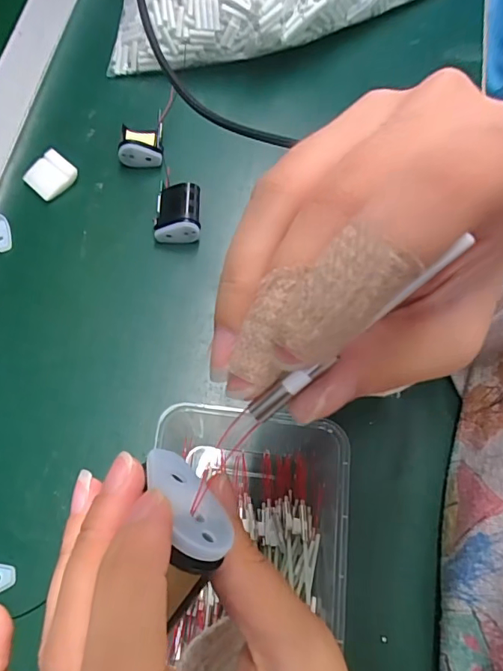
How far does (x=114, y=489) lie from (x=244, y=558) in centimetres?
4.1

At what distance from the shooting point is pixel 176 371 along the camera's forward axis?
0.342 metres

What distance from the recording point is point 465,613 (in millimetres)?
255

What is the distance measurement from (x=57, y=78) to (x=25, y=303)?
0.238m

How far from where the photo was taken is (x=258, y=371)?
4.01 inches

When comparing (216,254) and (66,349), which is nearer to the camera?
(66,349)

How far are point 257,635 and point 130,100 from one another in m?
0.465

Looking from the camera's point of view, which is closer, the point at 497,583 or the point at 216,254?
the point at 497,583

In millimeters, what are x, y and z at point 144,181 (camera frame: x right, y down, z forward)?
(-94, -131, 412)

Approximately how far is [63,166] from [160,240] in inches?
4.22

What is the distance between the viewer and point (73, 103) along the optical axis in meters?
0.439

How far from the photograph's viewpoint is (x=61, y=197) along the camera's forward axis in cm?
39.1

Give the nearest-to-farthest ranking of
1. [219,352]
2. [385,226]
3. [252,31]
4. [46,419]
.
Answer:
[385,226]
[219,352]
[46,419]
[252,31]

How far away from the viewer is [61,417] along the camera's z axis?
1.059 feet

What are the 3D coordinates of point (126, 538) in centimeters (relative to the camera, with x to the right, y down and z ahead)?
(-2.6, 4.2, 9.3)

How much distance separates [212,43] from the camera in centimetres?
43.6

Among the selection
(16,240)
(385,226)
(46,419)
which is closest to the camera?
(385,226)

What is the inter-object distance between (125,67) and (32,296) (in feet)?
0.784

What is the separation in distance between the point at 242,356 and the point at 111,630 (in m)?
0.058

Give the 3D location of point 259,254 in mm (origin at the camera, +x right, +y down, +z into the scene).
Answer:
(1, -18, 112)

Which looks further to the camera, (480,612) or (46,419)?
(46,419)

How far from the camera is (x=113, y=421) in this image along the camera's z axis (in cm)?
32.4

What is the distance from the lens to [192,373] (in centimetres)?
34.2
